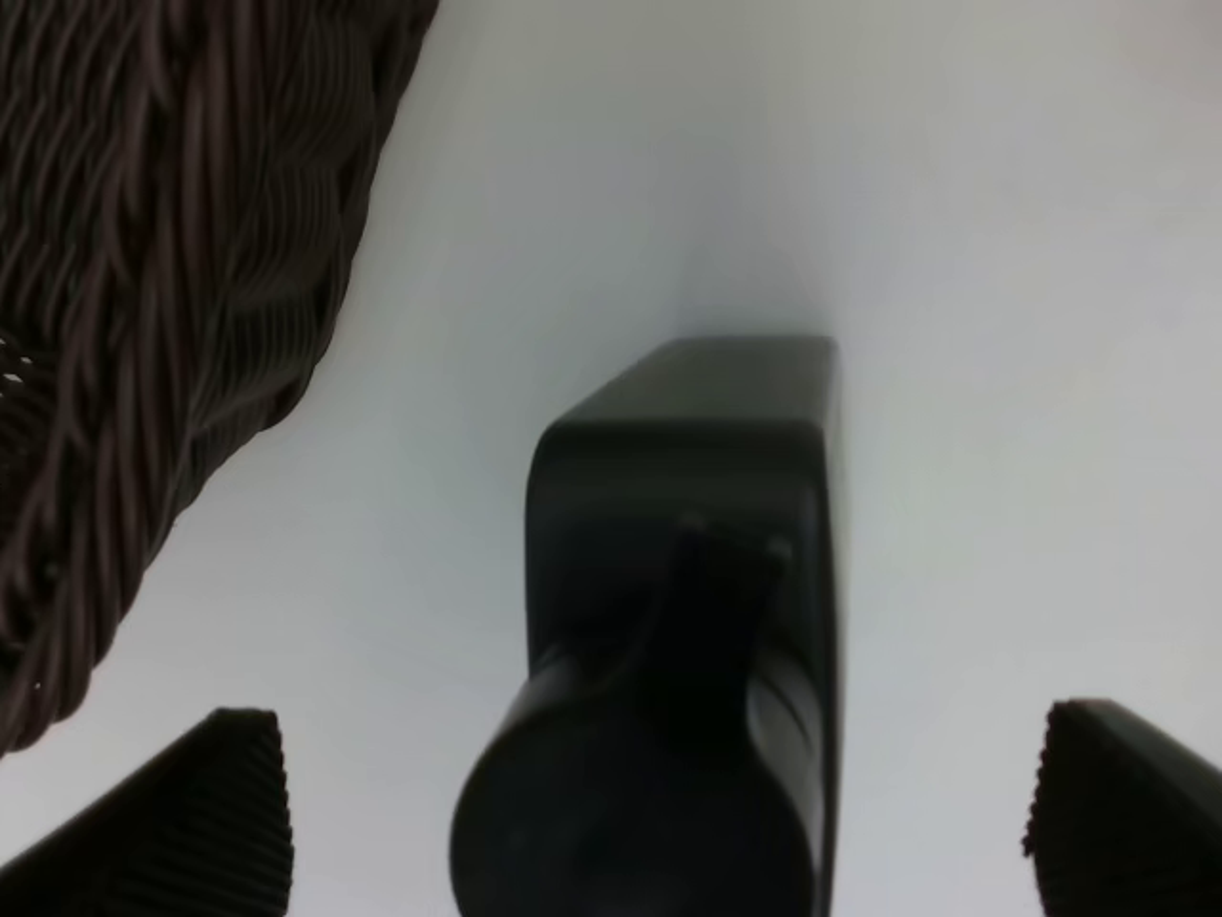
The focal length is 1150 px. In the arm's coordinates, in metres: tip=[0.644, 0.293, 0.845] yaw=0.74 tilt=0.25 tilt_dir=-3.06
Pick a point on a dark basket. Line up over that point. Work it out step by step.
Dark basket: pixel (193, 142)
Spot straight below the gripper: (651, 747)
Offset right in the image ≈ -0.050 m
Offset up in the image ≈ 0.062 m
Image right, in the arm's axes = (cos(yaw), sin(yaw)) = (cos(0.74), sin(0.74)) = (0.738, 0.674)
Image up, in the arm's axes = (-sin(yaw), cos(yaw)) = (-0.674, 0.738)
Move = offset right × image right + offset up × image up = -0.050 × (0.738, 0.674) + 0.062 × (-0.674, 0.738) = (-0.079, 0.012) m
Goal = tip + move = (0.644, 0.293) + (-0.079, 0.012) = (0.565, 0.305) m
Distance to move = √((-0.079)² + 0.012²) = 0.080 m
Lined up already (within 0.02 m)? 0.080 ≥ 0.02, so no
